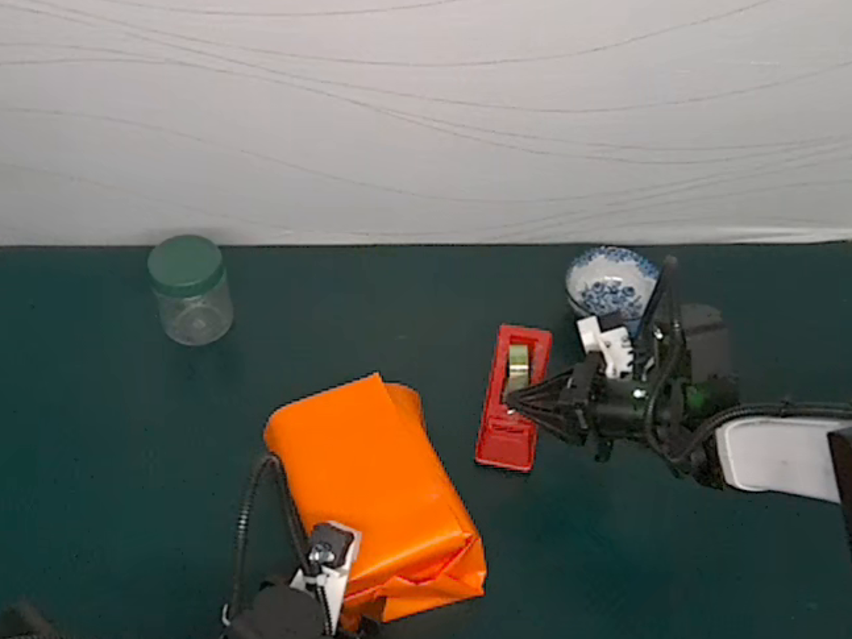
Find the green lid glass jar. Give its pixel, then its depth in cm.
(188, 273), 107.7 cm
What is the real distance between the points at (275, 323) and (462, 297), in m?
0.226
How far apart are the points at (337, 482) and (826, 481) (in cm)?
48.3
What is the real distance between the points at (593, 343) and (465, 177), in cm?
30.8
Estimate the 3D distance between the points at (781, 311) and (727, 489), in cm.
48.7
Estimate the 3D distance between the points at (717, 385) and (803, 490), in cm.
17.7
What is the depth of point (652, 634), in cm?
91.8
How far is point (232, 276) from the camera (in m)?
1.127
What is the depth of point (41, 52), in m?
1.048
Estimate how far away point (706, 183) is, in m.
1.223
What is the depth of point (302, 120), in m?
1.136
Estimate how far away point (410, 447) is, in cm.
96.6
